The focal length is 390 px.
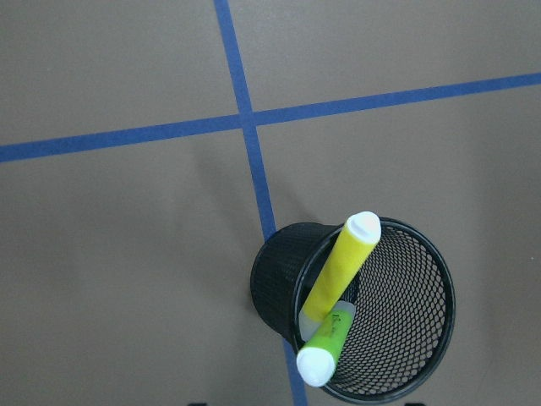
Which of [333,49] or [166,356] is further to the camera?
[333,49]

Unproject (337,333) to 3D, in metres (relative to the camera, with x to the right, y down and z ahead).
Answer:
(0.033, 0.065, 0.192)

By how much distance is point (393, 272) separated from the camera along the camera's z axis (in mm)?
247

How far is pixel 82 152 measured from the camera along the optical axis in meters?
0.245

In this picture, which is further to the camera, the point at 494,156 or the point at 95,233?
the point at 494,156

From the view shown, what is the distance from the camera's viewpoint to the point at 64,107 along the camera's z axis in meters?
0.244

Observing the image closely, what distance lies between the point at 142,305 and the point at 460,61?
313 millimetres

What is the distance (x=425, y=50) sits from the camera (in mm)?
318

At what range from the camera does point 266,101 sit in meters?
0.279

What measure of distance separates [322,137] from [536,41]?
232 mm

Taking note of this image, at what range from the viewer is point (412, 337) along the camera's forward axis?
227 mm

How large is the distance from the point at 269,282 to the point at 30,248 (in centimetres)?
14.6

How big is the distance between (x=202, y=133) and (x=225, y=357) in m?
0.152

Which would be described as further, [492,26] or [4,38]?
[492,26]

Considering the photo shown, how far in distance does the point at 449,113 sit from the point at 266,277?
206mm

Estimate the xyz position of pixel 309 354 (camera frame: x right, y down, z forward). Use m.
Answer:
(0.016, 0.065, 0.165)

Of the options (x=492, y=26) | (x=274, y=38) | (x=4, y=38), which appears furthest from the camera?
(x=492, y=26)

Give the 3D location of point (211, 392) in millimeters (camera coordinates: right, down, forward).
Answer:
(-39, 127, 259)

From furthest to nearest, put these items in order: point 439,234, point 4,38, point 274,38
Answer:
point 439,234 > point 274,38 > point 4,38

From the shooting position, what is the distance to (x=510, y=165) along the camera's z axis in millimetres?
335

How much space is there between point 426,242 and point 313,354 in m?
0.084

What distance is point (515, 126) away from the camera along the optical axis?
1.112 feet

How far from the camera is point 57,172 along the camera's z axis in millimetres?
241
